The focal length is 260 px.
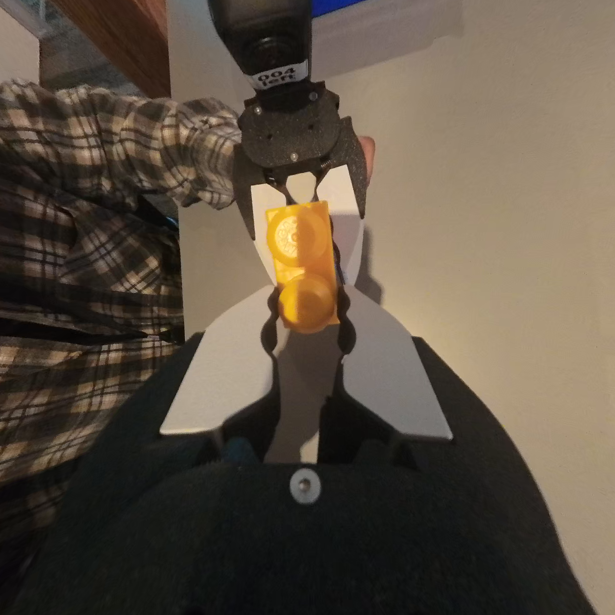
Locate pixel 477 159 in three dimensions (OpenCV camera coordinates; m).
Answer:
(0.193, -0.167, 0.293)

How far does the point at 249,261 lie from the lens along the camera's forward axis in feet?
1.161

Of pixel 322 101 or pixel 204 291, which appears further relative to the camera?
pixel 204 291

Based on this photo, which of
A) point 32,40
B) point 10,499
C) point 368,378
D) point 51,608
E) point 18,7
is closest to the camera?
point 51,608

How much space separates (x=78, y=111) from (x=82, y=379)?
12.64 inches

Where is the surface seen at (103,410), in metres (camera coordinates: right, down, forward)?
(-0.252, 0.127, 0.319)

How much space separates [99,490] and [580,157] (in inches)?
17.27

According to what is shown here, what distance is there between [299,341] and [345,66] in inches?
14.18

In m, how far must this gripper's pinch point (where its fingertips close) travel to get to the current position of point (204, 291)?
0.268

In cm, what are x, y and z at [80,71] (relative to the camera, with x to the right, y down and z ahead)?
(-130.5, -135.7, 148.2)

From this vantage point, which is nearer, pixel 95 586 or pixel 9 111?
pixel 95 586

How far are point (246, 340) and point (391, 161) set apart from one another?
319mm

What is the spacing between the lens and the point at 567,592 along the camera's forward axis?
4.1 cm

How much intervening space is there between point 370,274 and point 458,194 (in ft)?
0.435

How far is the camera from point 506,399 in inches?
10.91

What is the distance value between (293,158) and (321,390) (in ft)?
0.834

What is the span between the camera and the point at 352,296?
116 mm

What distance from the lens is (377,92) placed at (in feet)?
1.058

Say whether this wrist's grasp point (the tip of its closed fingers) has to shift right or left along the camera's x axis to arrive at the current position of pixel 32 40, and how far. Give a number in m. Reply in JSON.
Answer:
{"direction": "left", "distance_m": 1.628}

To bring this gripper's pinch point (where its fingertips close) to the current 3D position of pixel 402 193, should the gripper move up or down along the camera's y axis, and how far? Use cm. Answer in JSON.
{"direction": "up", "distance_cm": 12.8}

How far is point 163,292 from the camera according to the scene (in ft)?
1.395

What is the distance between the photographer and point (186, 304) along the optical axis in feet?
1.227

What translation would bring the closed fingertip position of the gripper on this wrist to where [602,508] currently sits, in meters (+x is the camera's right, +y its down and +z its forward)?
(0.291, 0.207, 0.110)

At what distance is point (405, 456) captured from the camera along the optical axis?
2.39 inches

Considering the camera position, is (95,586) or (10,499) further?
(10,499)

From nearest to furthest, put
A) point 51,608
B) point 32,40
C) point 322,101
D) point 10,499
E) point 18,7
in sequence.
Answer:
point 51,608 < point 322,101 < point 10,499 < point 18,7 < point 32,40

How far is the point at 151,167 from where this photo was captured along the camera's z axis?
31.8cm
